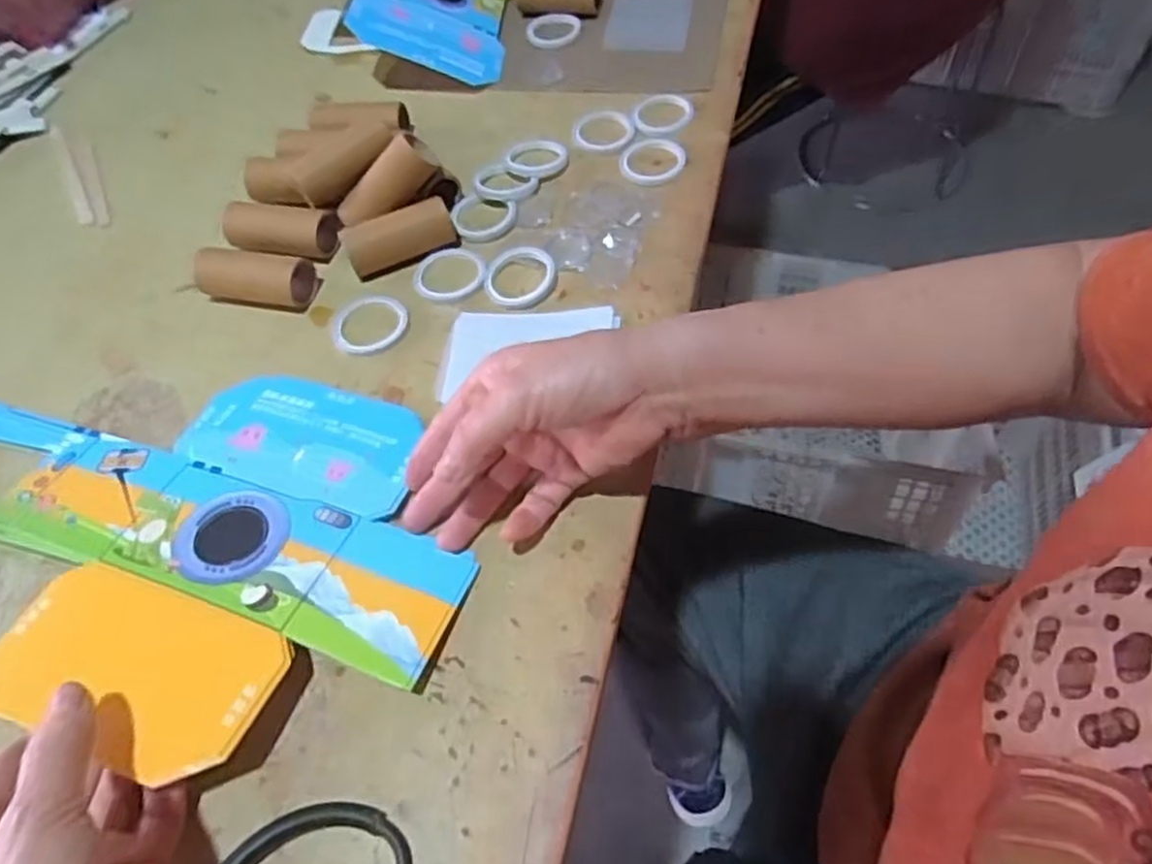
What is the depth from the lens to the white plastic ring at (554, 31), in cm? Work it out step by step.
Opposite edges: (525, 30), (581, 30)
Physical span across the view ≈ 4.9 cm
Span in pixels = 581 - 525 = 56 px
Focal length ≈ 770 px
Depth = focal length · physical span / span in pixels = 770 · 4.9 / 56 = 67.4 cm
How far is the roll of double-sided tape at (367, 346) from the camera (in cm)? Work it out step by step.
Opposite edges: (330, 325), (409, 325)
Physical span across the view ≈ 5.1 cm
Span in pixels = 409 - 330 = 79 px
Depth = focal length · physical span / span in pixels = 770 · 5.1 / 79 = 49.7 cm
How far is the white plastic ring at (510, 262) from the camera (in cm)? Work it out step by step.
Opposite edges: (484, 278), (556, 277)
Physical span across the view ≈ 4.8 cm
Span in pixels = √((556 - 484)² + (278 - 277)²) = 72 px
Depth = focal length · physical span / span in pixels = 770 · 4.8 / 72 = 51.3 cm
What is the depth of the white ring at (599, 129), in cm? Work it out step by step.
Opposite edges: (571, 131), (635, 131)
Physical span across the view ≈ 4.9 cm
Span in pixels = 635 - 571 = 64 px
Depth = focal length · physical span / span in pixels = 770 · 4.9 / 64 = 59.0 cm
